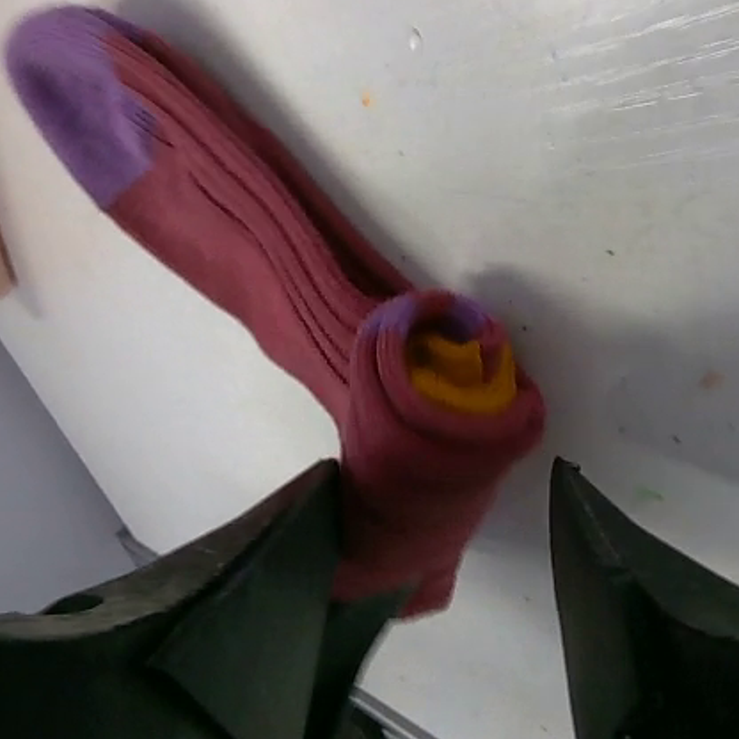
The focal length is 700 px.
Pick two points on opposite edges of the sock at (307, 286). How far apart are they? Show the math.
Physical span ≈ 15.1 cm
Endpoints: (147, 32), (468, 540)
Span in pixels = √((468 − 147)² + (540 − 32)²) = 601 px
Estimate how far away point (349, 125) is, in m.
0.159
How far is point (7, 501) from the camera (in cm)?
61.2
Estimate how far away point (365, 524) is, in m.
0.151
